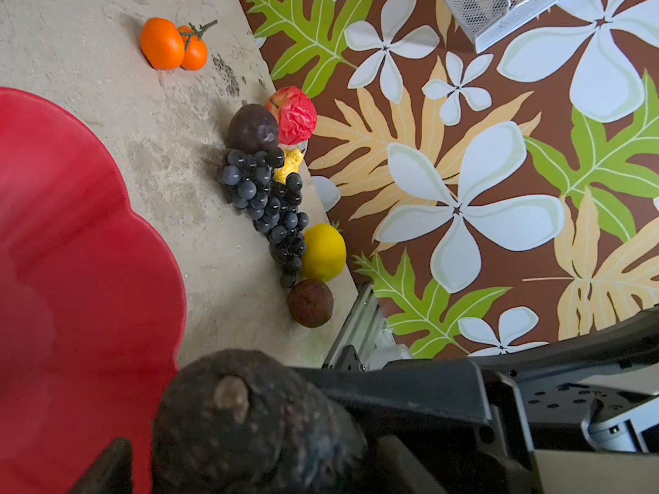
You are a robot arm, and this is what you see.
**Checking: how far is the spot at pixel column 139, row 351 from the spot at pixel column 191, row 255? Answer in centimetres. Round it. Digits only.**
12

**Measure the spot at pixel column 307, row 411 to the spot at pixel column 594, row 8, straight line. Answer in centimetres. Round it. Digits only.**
68

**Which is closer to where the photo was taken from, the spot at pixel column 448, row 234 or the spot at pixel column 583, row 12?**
spot at pixel column 583, row 12

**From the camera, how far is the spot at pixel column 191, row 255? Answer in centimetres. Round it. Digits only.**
32

